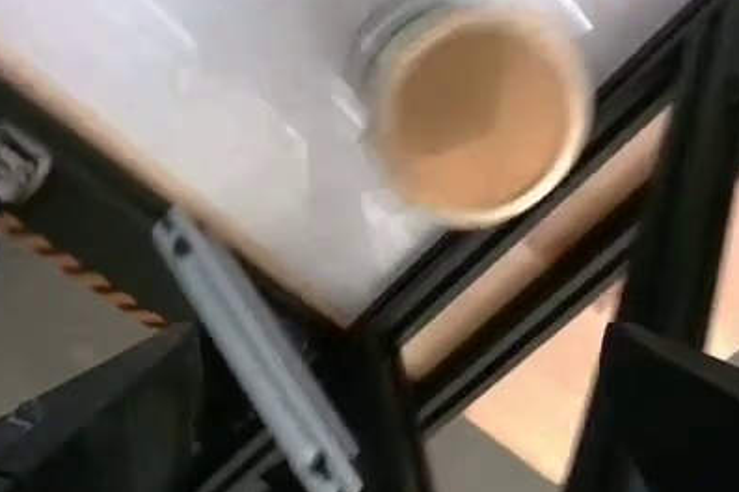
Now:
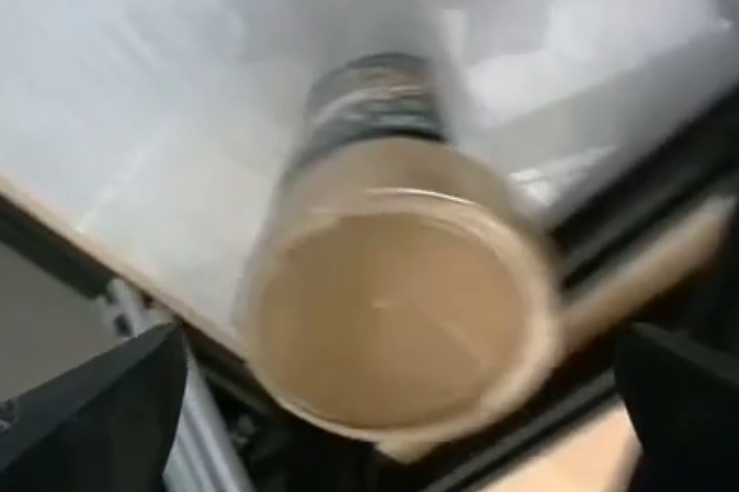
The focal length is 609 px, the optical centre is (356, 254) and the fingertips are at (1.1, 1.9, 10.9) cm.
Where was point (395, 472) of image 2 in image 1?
[413, 385]
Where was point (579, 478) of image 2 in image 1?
[561, 376]
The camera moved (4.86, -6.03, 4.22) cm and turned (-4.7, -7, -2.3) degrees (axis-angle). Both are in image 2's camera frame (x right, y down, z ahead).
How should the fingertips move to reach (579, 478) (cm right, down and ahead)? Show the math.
In image 1: (561, 376)
Lens distortion: small
With the camera's turn undone = (561, 376) rotated by (4.7, 7, 2.3) degrees = (640, 339)
Parallax in y = 339 - 478 = -139 px
Pixels from centre = 339 - 254 = 85 px
Depth = (focal length × move down - pixels from centre × move ahead) / parallax = (609 × (-6.03) - 85 × 4.22) / (-139) = (-3672.27 - 358.7) / (-139) = -4030.97 / (-139) = 29.0 cm
Right of the camera = (x - centre x) × depth / focal length = (579 - 356) × 29.0 / 609 = 10.6 cm
Down from the camera = (y - centre y) × depth / focal length = (478 - 254) × 29.0 / 609 = 10.7 cm
From the fingertips = (right, down, depth) - fingertips = (10.6, 10.7, 29.0) - (1.1, 1.9, 10.9) = (9.5, 8.8, 18.1) cm
Between the fingers? no
